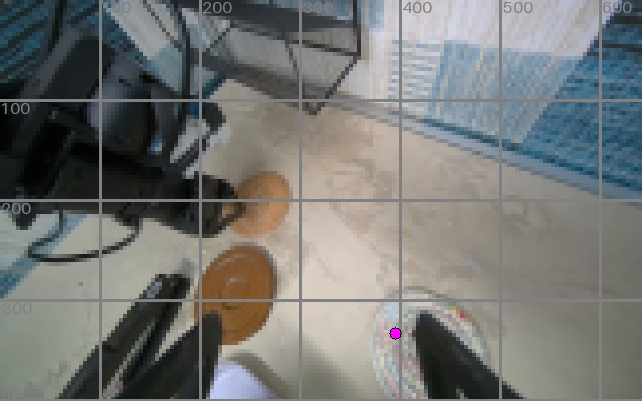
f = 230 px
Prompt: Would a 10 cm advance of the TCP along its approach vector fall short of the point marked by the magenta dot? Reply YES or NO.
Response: NO

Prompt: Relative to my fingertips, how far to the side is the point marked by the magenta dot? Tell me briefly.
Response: Best guess: 8.2 cm right.

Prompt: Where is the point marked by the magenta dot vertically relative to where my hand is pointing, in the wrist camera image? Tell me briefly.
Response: 13.4 cm down in the tool frame.

